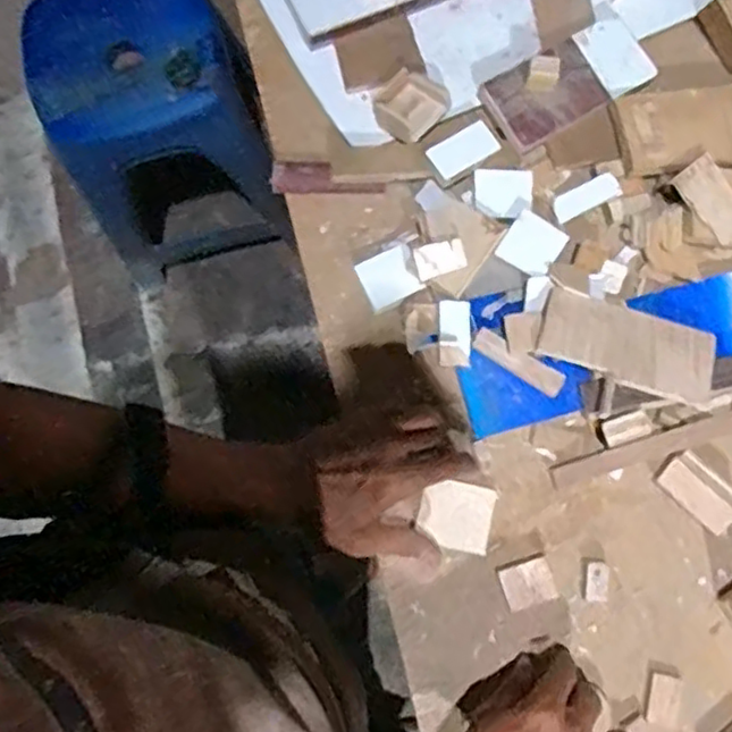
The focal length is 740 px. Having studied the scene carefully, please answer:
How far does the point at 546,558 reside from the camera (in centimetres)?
59.9

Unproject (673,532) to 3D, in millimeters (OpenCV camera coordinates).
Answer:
(251, 135, 593)

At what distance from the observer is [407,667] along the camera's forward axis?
59.2 cm

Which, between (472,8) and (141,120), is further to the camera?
(141,120)

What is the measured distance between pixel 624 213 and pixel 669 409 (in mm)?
171

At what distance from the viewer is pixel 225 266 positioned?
1.363 metres

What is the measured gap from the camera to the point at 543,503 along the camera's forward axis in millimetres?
604

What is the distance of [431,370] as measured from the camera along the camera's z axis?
2.020ft

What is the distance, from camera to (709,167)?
596mm

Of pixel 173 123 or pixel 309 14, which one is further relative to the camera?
pixel 173 123

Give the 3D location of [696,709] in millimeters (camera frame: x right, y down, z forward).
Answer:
(257, 266, 570)

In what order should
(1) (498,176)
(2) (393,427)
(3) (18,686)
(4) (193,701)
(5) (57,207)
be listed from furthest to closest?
(5) (57,207) → (1) (498,176) → (2) (393,427) → (4) (193,701) → (3) (18,686)

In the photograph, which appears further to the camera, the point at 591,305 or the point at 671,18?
the point at 671,18

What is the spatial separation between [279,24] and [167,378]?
0.859 metres

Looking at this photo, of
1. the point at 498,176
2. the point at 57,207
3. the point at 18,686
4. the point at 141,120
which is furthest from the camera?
the point at 57,207

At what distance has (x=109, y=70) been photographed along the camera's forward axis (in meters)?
0.979

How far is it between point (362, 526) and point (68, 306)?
1.031m

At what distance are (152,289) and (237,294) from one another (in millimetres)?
151

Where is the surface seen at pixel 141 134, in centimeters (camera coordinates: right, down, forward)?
(-29.7, -31.0, 100.3)

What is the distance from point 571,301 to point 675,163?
0.155 metres

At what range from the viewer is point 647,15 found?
64.5cm

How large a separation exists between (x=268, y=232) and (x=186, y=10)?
434 millimetres

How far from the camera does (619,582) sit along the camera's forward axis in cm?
59.2
